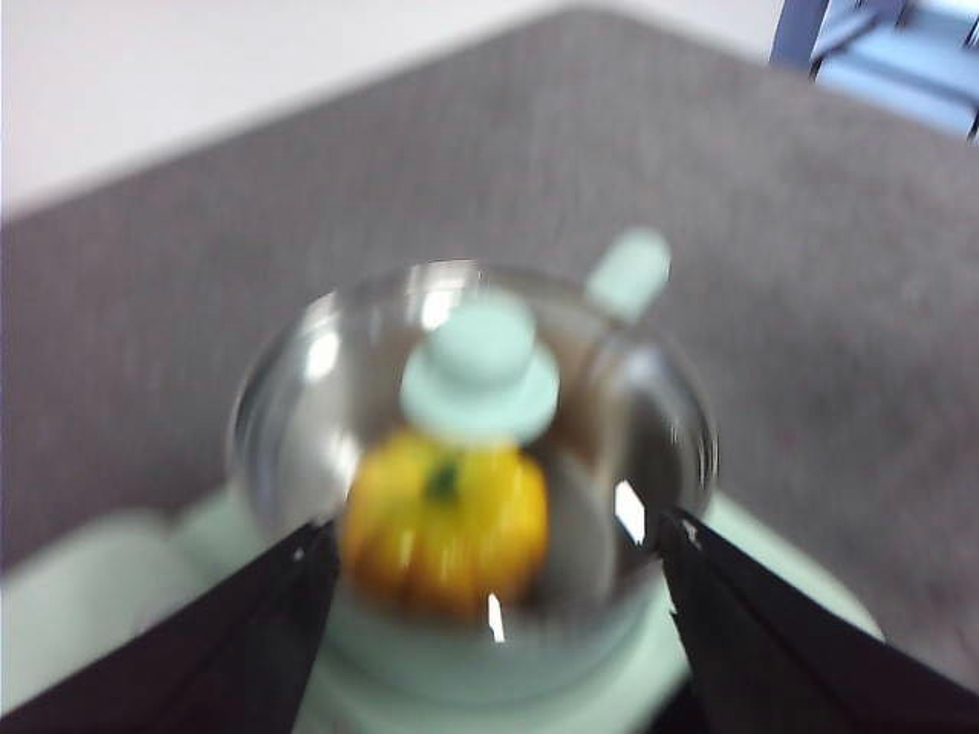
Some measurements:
> How far the fingers are from the glossy yellow pumpkin? A rough figure will do.
That's about 5 inches.
